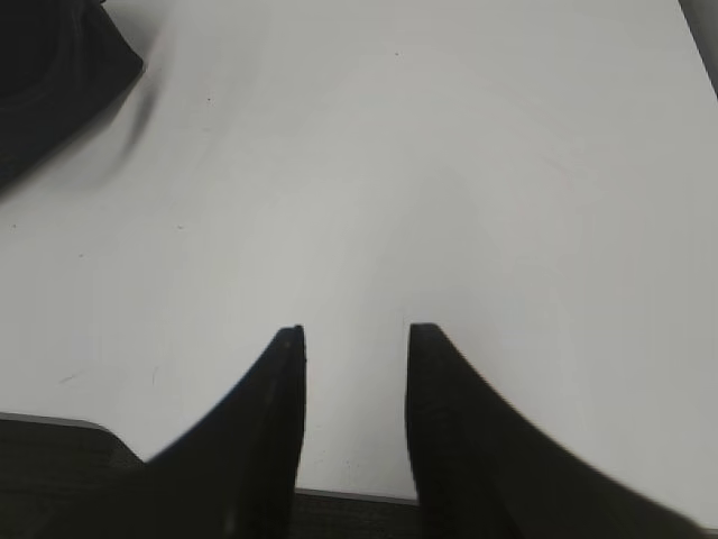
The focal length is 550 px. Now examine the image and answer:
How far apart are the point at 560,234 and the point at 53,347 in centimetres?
35.5

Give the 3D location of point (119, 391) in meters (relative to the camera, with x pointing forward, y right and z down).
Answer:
(0.338, -0.148, 0.087)

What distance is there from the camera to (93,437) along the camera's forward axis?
0.323m

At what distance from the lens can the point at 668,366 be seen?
0.348 m

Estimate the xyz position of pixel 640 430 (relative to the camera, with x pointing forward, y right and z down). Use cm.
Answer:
(32.7, 16.4, 10.7)

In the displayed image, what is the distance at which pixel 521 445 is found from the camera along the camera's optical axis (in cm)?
7.5

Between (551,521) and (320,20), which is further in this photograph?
(320,20)

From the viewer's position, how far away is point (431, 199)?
16.78 inches

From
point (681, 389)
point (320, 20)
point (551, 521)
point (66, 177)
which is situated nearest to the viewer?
point (551, 521)

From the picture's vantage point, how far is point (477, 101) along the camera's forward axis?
1.610ft

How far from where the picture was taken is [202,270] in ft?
1.274

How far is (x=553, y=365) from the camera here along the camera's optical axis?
0.350 metres

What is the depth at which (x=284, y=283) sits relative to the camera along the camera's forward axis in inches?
15.07

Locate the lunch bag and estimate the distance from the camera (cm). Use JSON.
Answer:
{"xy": [56, 79], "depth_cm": 40.3}

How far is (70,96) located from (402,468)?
0.361m

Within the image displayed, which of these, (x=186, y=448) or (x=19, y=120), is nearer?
(x=186, y=448)

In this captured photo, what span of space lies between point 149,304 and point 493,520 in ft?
1.150

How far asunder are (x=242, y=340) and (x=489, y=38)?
38.3 centimetres
